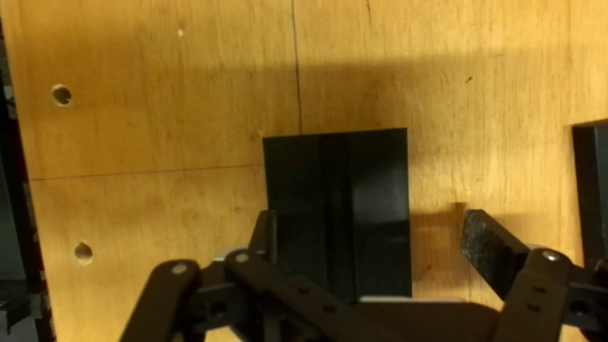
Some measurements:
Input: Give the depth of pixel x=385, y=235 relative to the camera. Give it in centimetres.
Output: That's 16.1 cm.
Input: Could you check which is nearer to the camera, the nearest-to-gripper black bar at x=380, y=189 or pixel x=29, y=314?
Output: The nearest-to-gripper black bar at x=380, y=189, by the look of it.
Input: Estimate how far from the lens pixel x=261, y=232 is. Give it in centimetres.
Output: I'd say 13.0 cm.
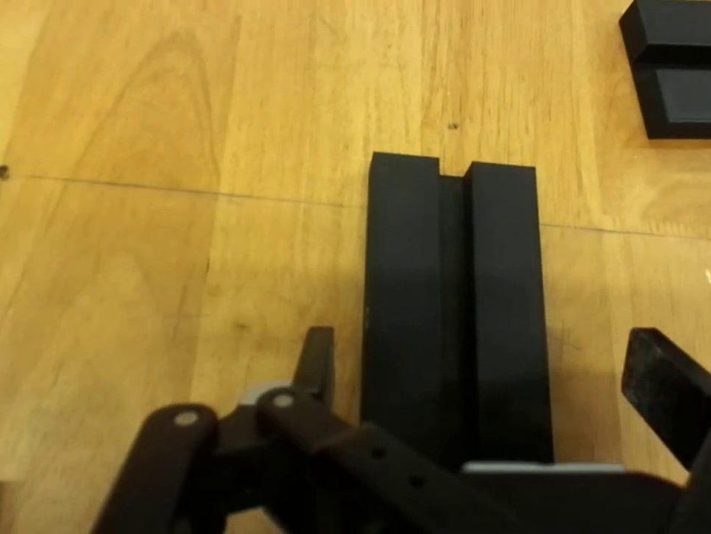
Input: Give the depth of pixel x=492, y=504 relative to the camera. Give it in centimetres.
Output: That's 7.4 cm.
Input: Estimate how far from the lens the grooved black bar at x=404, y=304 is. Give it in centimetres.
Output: I'd say 18.2 cm.
